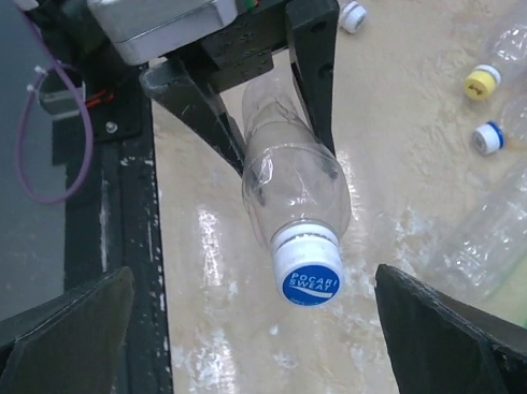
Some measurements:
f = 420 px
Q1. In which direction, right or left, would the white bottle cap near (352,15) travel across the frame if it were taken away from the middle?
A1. Right.

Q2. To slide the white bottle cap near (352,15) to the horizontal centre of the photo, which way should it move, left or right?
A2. Left.

